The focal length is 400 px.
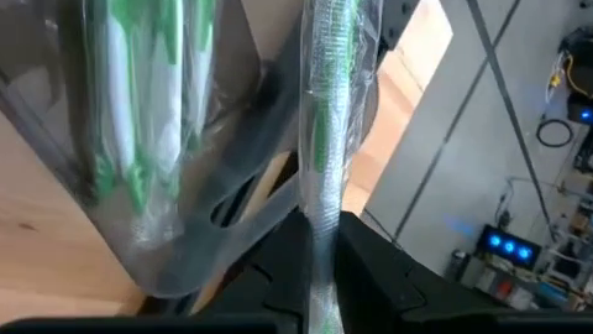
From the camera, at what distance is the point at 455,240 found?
3.12 meters

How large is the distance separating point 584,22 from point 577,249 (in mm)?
2461

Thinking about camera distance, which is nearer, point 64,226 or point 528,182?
point 64,226

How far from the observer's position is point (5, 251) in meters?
0.18

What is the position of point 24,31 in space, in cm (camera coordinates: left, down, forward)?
(10.8, -5.4, 15.7)

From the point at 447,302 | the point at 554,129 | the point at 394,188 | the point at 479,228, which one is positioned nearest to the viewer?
the point at 447,302

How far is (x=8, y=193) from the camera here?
17.4 centimetres

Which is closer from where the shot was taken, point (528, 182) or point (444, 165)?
point (444, 165)

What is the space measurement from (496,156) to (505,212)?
2.932 feet

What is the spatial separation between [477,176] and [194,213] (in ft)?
10.43

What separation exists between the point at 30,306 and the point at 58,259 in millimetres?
27

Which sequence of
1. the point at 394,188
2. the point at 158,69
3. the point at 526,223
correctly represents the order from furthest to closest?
the point at 526,223 > the point at 394,188 > the point at 158,69

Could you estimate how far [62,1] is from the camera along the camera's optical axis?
162mm

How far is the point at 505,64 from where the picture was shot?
9.017ft

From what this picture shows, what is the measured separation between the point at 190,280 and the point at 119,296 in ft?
0.34

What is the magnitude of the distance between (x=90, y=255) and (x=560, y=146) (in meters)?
4.99

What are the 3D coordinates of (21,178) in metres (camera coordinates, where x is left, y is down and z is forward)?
(0.122, 0.005, 0.176)

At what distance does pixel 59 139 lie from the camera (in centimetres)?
18.0

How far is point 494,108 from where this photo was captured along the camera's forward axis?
284.5 cm

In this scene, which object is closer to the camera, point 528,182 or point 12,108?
point 12,108

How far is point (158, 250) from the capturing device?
0.527 ft

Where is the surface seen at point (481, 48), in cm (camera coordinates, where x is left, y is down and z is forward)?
(-111.4, -71.2, 242.9)

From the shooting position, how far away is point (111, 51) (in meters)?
0.14
